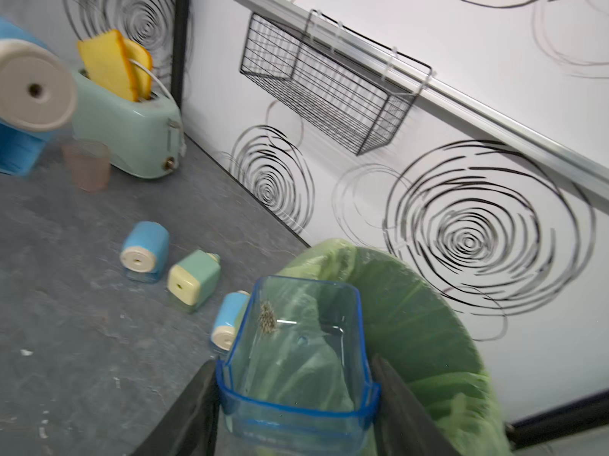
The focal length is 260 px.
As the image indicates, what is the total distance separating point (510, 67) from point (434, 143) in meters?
0.137

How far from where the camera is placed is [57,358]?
0.321 meters

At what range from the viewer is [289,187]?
705mm

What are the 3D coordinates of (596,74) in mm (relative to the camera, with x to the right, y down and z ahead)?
(386, -190, 352)

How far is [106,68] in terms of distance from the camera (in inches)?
20.35

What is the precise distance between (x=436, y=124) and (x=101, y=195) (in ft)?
2.240

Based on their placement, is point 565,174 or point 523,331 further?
point 523,331

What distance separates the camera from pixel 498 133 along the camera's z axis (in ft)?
1.332

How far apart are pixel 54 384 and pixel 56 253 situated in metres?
0.205

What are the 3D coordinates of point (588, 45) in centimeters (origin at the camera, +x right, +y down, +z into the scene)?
(37.2, -22.4, 34.8)

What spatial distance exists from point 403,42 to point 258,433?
55.2 centimetres

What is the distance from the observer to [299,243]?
67.5 cm

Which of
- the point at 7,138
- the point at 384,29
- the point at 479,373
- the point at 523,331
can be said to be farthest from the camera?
the point at 523,331

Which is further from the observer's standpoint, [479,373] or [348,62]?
[348,62]

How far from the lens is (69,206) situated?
47.9cm

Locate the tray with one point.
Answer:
(293,355)

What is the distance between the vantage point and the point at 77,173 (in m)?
0.494

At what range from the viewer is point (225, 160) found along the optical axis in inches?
31.96
